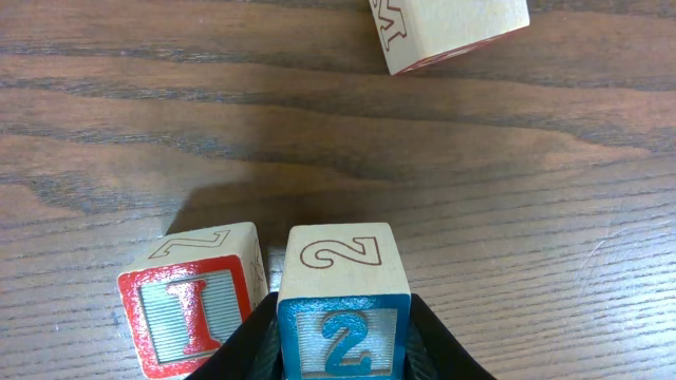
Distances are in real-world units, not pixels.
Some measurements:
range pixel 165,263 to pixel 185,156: 0.038 metres
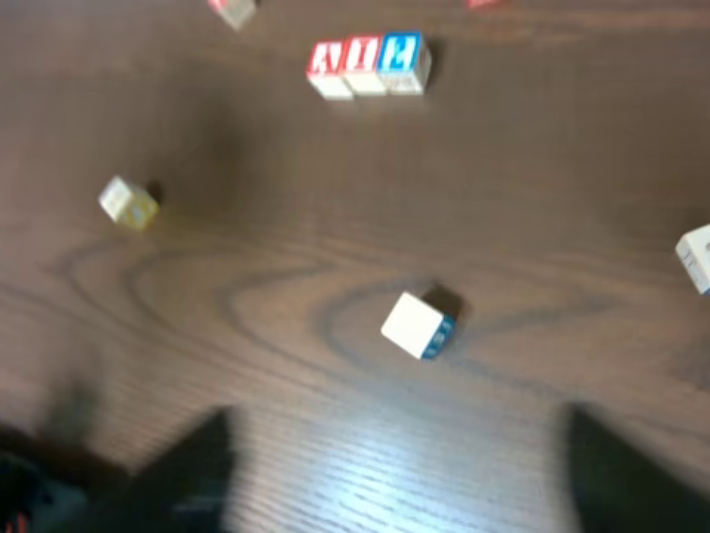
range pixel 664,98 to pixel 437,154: 0.149 metres
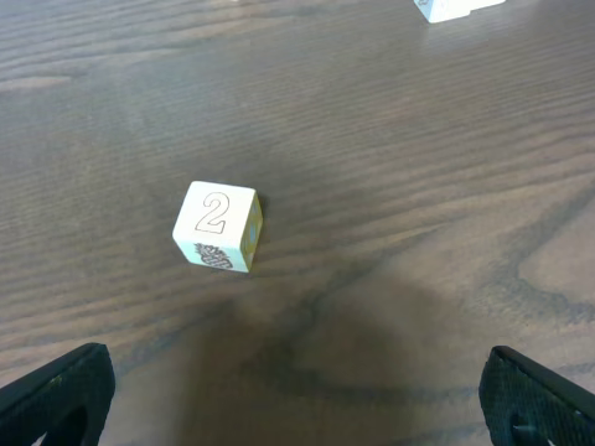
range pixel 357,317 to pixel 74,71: 0.242 metres
